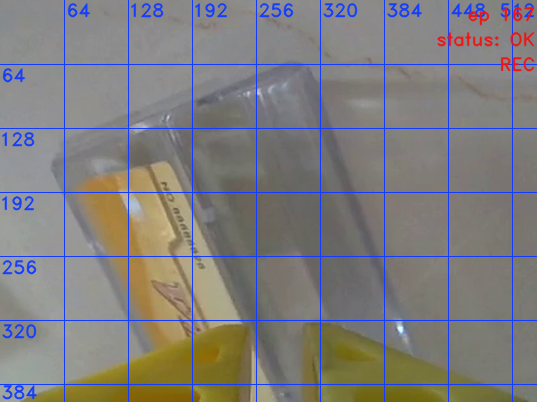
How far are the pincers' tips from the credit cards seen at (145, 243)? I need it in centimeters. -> 7.7
